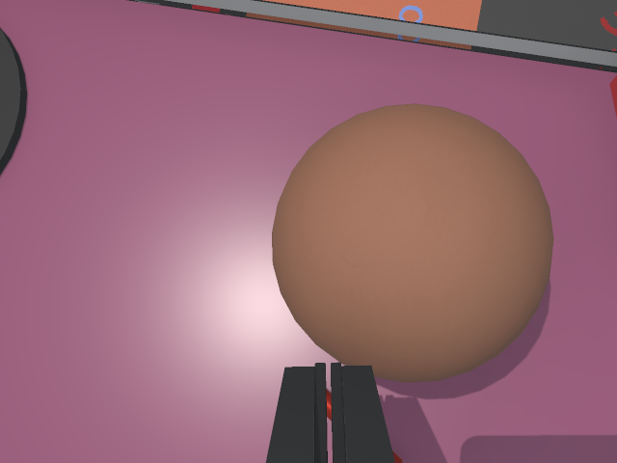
- depth to the spot at (347, 26) (m): 0.206
- the spot at (483, 108) vs the ball located at (413, 242) nearer: ball located at (413, 242)
- camera depth of the spot at (248, 351) (m): 0.187
- camera-to-spot at (397, 63) distance (m): 0.203
